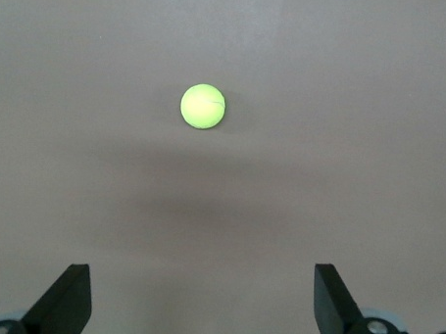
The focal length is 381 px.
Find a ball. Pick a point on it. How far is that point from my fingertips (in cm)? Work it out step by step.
Where the fingertips would meet: at (203, 269), depth ≈ 16.4 cm
Ball: at (203, 106), depth ≈ 54.6 cm
Ahead = object depth - fingertip depth = 54.6 - 16.4 = 38.2 cm
Right of the fingertips ≈ -2.4 cm
Down from the fingertips ≈ -9.2 cm
Total distance = √(ahead² + right² + down²) = √(38.2² + (-2.4)² + (-9.2)²) = 39.4 cm
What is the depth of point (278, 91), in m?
0.598
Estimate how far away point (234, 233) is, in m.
0.632
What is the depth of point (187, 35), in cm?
58.8
